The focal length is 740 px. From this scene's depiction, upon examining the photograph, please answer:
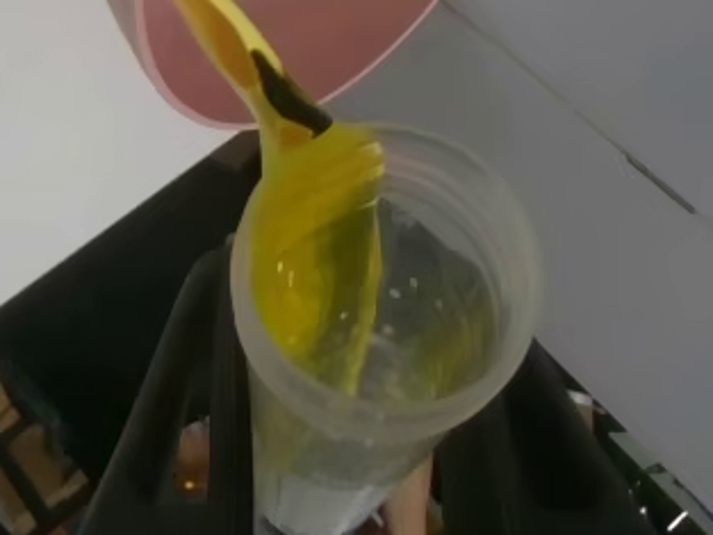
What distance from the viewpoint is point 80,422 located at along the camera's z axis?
32.49 inches

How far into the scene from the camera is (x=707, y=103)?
1.151ft

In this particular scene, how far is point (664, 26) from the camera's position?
34.1 centimetres

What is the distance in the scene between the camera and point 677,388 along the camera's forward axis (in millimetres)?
508

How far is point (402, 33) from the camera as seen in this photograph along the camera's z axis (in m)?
0.283

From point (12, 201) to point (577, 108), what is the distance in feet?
0.968

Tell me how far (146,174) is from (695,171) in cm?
27.0

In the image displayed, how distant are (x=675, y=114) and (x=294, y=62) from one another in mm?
196

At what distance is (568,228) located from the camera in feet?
1.636

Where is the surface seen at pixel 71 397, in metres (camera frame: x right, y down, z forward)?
(-0.334, 0.152, 0.830)

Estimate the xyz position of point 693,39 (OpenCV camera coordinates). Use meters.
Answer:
(0.142, -0.096, 0.334)

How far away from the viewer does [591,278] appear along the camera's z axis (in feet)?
1.684

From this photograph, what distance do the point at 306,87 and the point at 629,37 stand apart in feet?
0.563

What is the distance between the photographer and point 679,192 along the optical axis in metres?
0.401

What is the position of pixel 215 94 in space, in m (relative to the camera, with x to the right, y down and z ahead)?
(-0.047, -0.057, 0.242)

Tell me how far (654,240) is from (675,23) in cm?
14.0

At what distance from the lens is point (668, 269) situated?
44.6 cm
